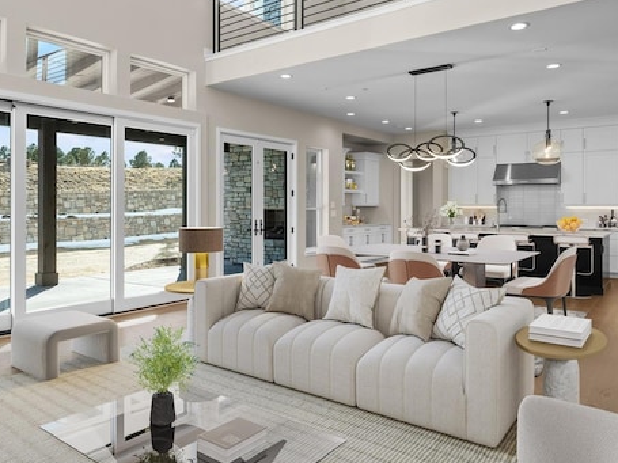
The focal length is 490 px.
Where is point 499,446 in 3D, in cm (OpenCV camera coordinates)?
(98, 111, 264)

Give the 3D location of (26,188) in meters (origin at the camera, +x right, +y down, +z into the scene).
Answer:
(-2.79, -0.43, 4.77)

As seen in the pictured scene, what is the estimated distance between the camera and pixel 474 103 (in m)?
7.56

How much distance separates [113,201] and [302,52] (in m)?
2.74

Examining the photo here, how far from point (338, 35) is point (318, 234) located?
4.11 meters

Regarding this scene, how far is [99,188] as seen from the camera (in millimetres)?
5490

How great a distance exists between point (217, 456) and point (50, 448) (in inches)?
48.5

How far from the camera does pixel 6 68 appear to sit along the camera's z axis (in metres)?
4.52

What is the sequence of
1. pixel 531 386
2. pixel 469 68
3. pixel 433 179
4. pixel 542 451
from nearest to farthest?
pixel 542 451 < pixel 531 386 < pixel 469 68 < pixel 433 179

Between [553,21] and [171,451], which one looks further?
[553,21]

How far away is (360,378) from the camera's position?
9.91 ft

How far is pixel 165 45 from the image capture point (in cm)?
595

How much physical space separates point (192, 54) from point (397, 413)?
17.0 ft

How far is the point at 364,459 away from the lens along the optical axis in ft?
8.18

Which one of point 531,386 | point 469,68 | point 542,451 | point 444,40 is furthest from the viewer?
point 469,68

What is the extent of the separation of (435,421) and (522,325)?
0.77 meters

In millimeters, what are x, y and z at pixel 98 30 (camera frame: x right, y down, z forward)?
(-2301, -2197, 5234)

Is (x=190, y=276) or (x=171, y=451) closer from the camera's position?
(x=171, y=451)

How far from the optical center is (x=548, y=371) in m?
2.68

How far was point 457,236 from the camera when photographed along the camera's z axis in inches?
315

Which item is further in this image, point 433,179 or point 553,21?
point 433,179

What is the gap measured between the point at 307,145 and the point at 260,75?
2486mm

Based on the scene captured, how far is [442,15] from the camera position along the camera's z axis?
4.49m
